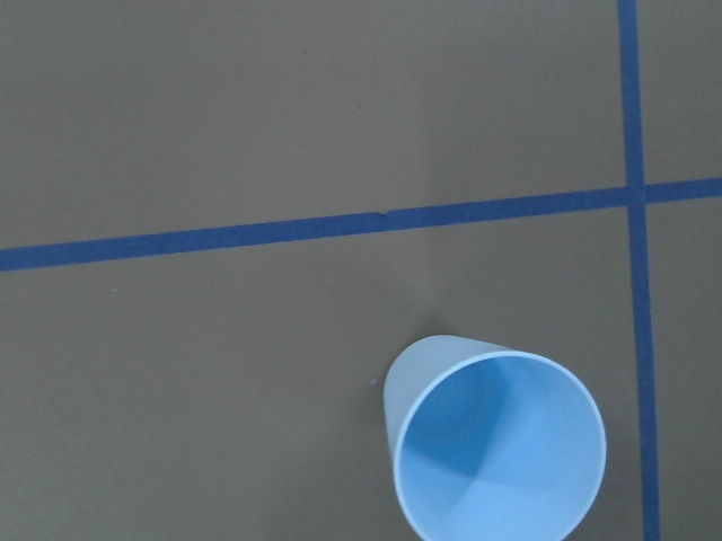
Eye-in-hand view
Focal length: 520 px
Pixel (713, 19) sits 271 mm from the camera.
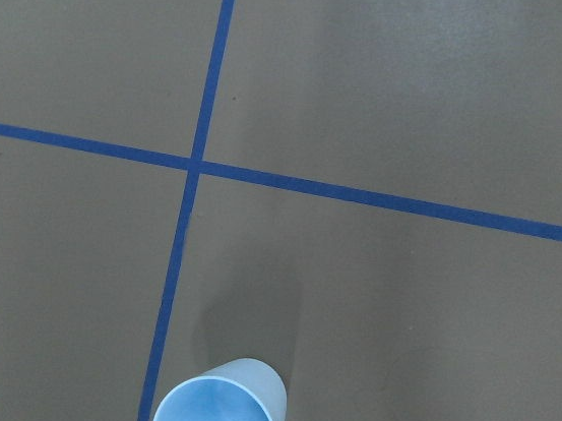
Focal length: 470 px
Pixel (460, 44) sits 332 mm from the camera.
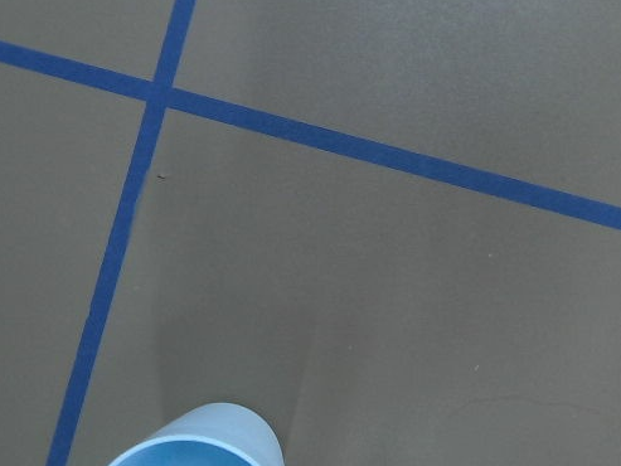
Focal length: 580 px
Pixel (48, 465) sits 278 mm from the camera.
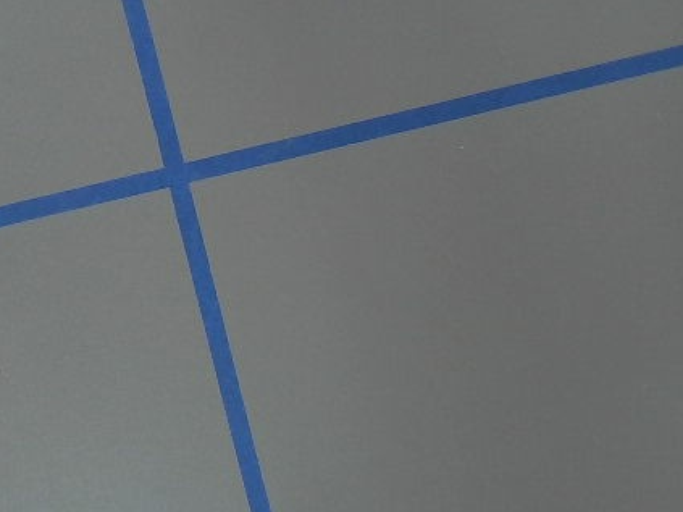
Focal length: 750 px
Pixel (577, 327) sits 379 mm from the camera.
